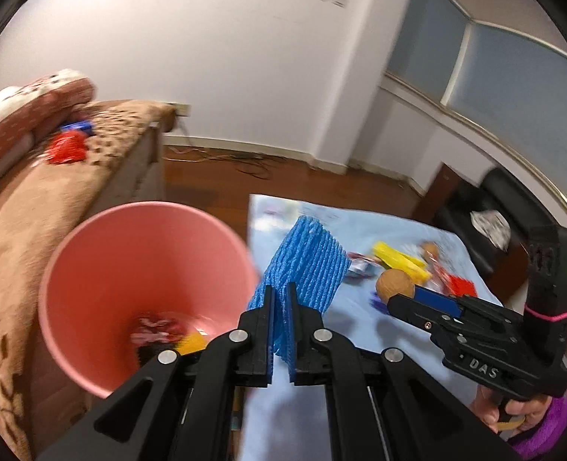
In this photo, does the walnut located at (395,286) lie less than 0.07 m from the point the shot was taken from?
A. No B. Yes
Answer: A. No
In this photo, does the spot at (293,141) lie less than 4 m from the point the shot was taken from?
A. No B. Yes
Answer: B. Yes
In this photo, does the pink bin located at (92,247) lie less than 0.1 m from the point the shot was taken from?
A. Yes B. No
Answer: B. No
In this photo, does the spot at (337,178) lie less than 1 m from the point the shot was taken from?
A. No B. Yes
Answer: A. No
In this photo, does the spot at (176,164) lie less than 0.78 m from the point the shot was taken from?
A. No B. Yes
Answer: A. No
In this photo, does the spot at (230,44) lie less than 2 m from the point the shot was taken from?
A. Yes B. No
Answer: A. Yes
